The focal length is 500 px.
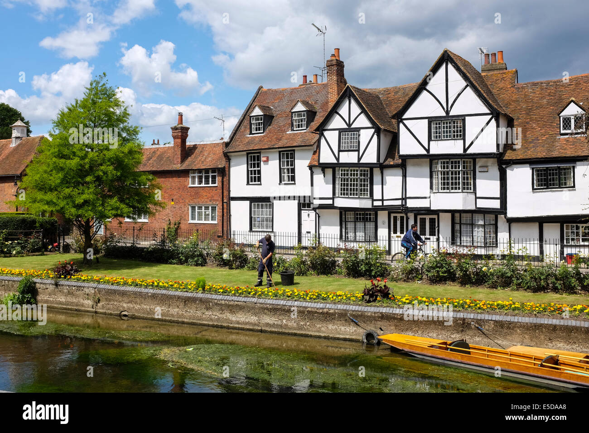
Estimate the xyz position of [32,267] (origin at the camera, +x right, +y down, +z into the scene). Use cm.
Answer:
(-1288, 248, 2441)

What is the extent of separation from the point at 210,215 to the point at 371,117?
1390 cm

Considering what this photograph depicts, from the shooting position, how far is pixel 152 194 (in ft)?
83.9

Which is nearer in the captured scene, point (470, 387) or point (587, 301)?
point (470, 387)

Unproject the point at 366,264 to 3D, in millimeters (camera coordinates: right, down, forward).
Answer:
(2851, 1898, 19719)

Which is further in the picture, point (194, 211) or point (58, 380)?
point (194, 211)

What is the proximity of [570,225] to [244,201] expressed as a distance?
19.4m

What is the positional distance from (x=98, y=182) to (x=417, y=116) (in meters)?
16.9

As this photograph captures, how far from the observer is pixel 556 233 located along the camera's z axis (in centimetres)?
2472

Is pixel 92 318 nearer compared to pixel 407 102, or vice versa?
pixel 92 318

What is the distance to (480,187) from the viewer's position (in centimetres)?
2605

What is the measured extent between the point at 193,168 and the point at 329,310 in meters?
22.7

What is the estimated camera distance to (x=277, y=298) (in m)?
16.6

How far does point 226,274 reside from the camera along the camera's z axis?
70.8 feet

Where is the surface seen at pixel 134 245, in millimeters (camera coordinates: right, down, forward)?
(-8753, 1602, 27219)

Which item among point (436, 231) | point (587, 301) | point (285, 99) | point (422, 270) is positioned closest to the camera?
point (587, 301)

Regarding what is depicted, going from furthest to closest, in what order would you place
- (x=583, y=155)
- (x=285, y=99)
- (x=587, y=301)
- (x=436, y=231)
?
(x=285, y=99)
(x=436, y=231)
(x=583, y=155)
(x=587, y=301)

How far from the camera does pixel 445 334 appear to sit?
14.1 m

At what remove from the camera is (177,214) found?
36.9 m

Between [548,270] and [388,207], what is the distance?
12.8 m

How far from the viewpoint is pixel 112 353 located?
1442 cm

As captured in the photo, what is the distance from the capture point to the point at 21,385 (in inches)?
456

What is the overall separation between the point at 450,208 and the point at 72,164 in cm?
1889
